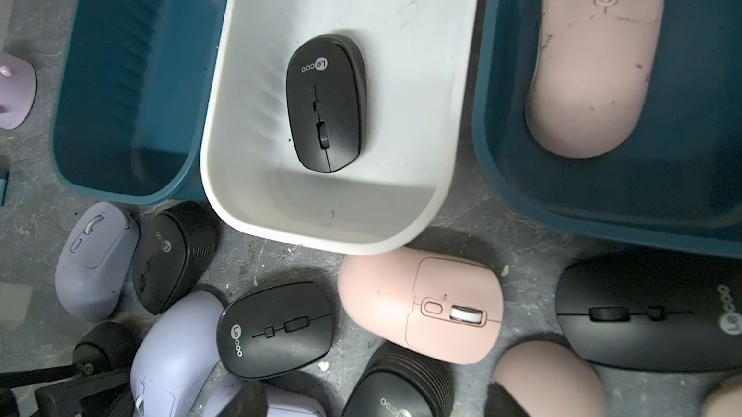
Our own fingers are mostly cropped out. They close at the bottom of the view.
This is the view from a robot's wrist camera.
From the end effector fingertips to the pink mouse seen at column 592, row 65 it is 181 millimeters.
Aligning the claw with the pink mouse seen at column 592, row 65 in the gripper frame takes 110 millimeters right and 77 millimeters up.
